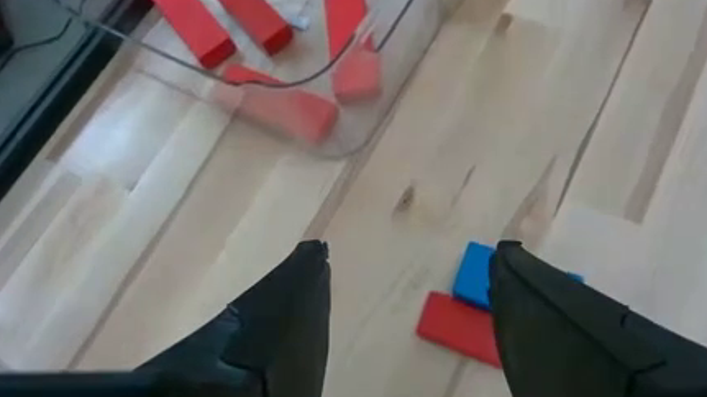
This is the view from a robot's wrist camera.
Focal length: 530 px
<question>Range to point (589, 38) in inches?</question>
<answer>14</answer>
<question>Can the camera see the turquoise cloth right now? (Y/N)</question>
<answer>N.</answer>
<question>Where in the image can you see a red block?</question>
<answer>(461, 327)</answer>
<question>Could you estimate how far point (305, 384) is from the camera in inches?</question>
<answer>3</answer>
